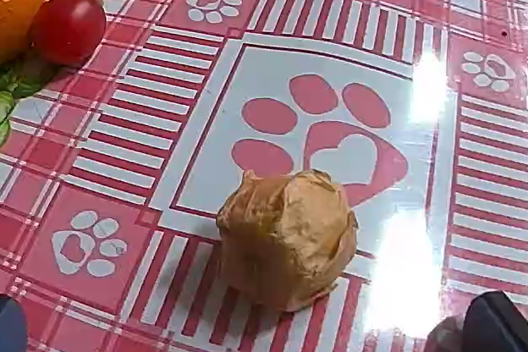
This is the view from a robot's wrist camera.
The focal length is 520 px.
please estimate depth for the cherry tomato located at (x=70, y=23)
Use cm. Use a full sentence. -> Relative to the camera, the cherry tomato located at (x=70, y=23) sits at a depth of 15.0 cm.
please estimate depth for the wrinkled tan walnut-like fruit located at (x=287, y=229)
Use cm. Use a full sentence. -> Relative to the camera, the wrinkled tan walnut-like fruit located at (x=287, y=229) sits at a depth of 9.6 cm.
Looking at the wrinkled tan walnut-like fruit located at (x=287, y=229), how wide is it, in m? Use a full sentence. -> For the wrinkled tan walnut-like fruit located at (x=287, y=229), the width is 0.028 m.
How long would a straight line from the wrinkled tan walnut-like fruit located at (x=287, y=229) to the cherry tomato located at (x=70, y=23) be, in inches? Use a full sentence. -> Taking depth into account, the wrinkled tan walnut-like fruit located at (x=287, y=229) and the cherry tomato located at (x=70, y=23) are 3.8 in apart.
